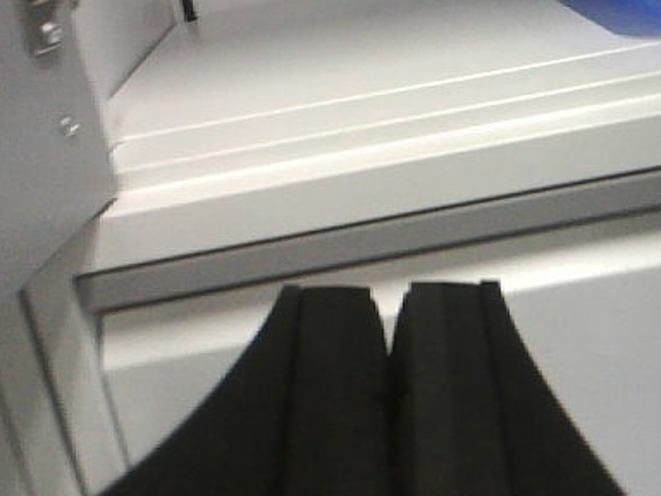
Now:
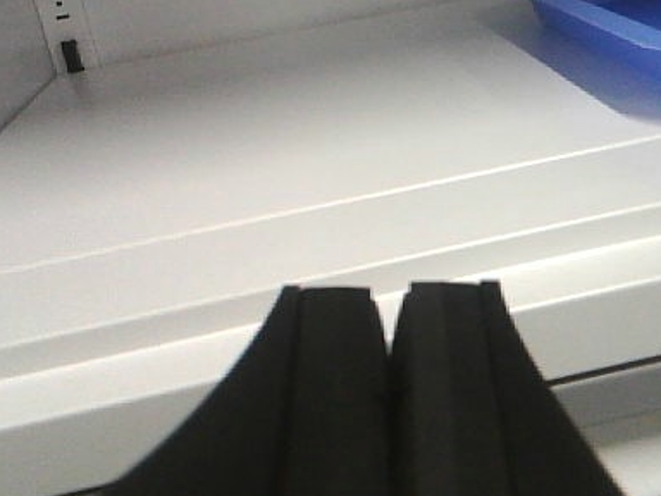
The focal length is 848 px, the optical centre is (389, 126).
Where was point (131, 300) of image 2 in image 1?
[274, 136]
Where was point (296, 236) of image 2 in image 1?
[381, 105]
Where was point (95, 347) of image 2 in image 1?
[254, 159]
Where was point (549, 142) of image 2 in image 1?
[562, 51]
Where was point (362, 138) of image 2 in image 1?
[425, 54]
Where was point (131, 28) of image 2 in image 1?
out of view
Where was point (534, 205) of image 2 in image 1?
[545, 84]
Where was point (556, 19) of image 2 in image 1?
out of view
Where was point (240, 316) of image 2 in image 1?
[346, 143]
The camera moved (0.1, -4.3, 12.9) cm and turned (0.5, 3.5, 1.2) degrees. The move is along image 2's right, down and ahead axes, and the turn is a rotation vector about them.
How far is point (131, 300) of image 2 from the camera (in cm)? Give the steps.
Same point in image 1: (274, 136)
Lens distortion: small
Without the rotation = (274, 136) rotated by (-0.5, -3.5, -1.2) degrees = (221, 147)
Disparity in y = 147 - 300 = -153 px
Pixels from centre = 147 - 126 = 21 px
Depth = (focal length * move down - pixels from centre * move ahead) / disparity = (848 * (-4.3) - 21 * 12.9) / (-153) = (-3646.4 - 270.9) / (-153) = -3917.3 / (-153) = 25.6 cm
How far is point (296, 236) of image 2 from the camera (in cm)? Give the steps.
Same point in image 1: (381, 105)
Lens distortion: small
Without the rotation = (381, 105) rotated by (-0.5, -3.5, -1.2) degrees = (329, 113)
Disparity in y = 113 - 236 = -123 px
Pixels from centre = 113 - 126 = -13 px
Depth = (focal length * move down - pixels from centre * move ahead) / disparity = (848 * (-4.3) - (-13) * 12.9) / (-123) = (-3646.4 - (-167.7)) / (-123) = -3478.7 / (-123) = 28.3 cm
